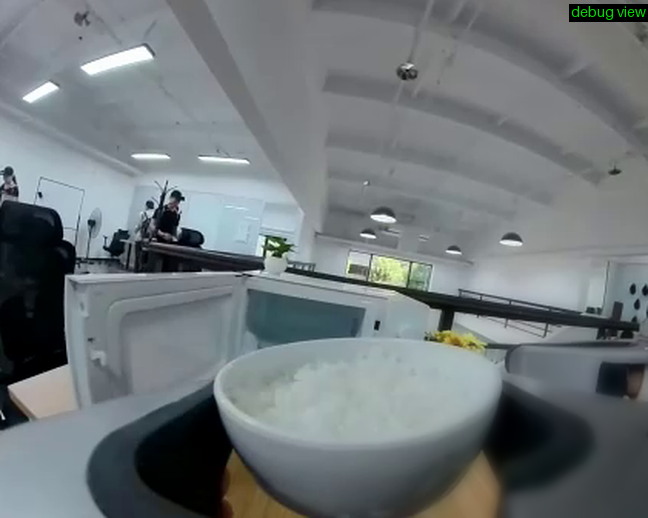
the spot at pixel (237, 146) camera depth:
4.45 m
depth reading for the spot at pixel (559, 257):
3.74 m
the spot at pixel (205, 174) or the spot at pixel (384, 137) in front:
the spot at pixel (384, 137)
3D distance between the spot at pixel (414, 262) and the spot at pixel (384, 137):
3.25 m
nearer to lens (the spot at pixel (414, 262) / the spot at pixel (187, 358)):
the spot at pixel (187, 358)
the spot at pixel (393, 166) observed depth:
4.52 m
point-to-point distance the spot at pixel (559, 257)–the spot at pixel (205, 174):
8.46 m
